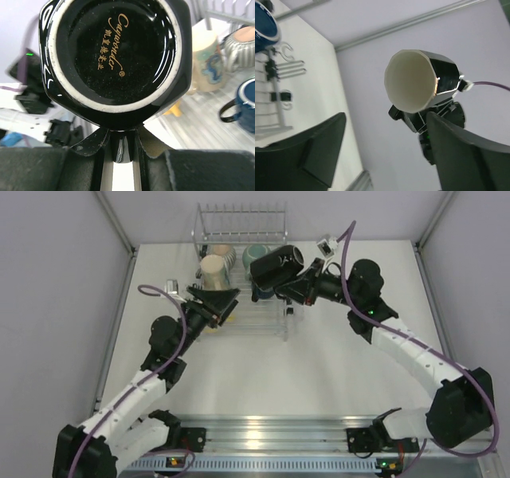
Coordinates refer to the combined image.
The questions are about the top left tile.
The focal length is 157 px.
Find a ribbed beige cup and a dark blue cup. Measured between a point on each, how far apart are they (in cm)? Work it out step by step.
Ribbed beige cup: at (241, 44), depth ≈ 37.4 cm
Dark blue cup: at (247, 105), depth ≈ 27.6 cm
Difference in the image plane ≈ 15.5 cm
Depth difference = 37.4 − 27.6 = 9.8 cm
Straight-line distance = √(difference in the image plane² + depth difference²) = √(15.5² + 9.8²) = 18.3 cm
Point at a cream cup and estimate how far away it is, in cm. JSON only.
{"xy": [207, 64], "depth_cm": 36.3}
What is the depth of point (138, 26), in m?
0.09
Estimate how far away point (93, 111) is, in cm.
8.4
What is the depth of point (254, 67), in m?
0.45
